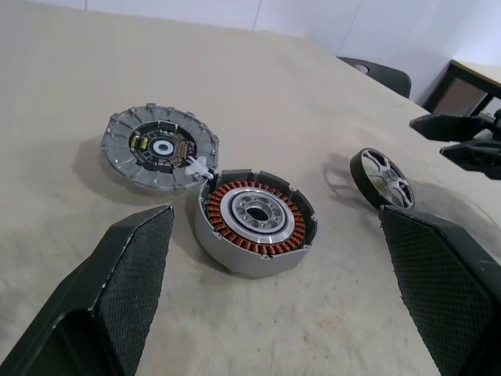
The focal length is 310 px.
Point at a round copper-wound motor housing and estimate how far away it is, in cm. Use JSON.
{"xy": [256, 223], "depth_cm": 20.5}
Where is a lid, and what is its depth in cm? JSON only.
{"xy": [159, 146], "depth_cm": 22.4}
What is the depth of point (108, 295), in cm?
6.0
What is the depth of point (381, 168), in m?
0.33
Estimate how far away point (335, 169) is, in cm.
35.5
